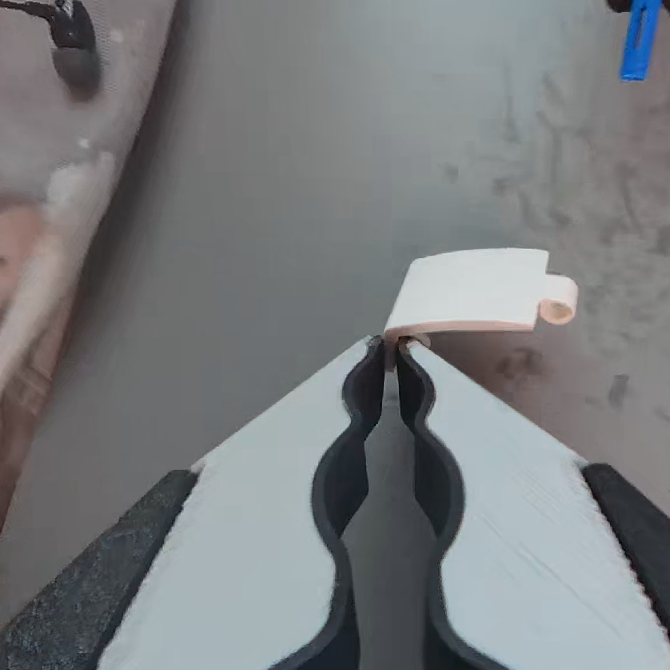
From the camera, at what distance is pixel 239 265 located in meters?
0.200

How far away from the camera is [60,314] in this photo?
8.71 inches

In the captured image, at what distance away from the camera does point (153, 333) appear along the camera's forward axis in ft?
0.689

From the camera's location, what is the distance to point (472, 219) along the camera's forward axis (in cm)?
16.8
